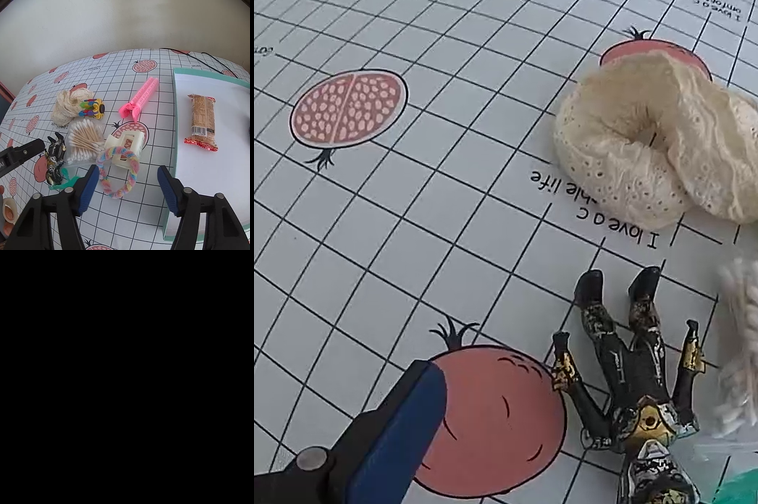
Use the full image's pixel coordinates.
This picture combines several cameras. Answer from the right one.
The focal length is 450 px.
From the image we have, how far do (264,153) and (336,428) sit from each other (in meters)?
0.153

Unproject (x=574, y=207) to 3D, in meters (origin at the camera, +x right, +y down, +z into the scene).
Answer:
(0.032, -0.021, 0.205)

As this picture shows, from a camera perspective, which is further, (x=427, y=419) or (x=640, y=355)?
(x=640, y=355)

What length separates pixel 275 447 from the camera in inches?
6.46

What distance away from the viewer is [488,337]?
182 millimetres

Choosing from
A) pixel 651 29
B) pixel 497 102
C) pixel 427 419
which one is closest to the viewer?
pixel 427 419

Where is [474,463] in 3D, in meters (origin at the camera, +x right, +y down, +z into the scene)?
(-0.016, 0.082, 0.161)

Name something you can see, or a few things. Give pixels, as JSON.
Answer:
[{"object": "cream lace scrunchie", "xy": [663, 141]}]

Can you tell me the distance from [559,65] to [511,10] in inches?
2.57

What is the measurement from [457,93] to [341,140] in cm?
6.9

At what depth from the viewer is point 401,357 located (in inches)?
7.07

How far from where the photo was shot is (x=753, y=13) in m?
0.275

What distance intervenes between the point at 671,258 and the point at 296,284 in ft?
0.577

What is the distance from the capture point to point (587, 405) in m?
0.158

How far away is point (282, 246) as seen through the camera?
20.2cm

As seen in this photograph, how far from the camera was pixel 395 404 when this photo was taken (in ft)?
0.307

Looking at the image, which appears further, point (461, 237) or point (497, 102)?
point (497, 102)

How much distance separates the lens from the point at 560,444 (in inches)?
6.42
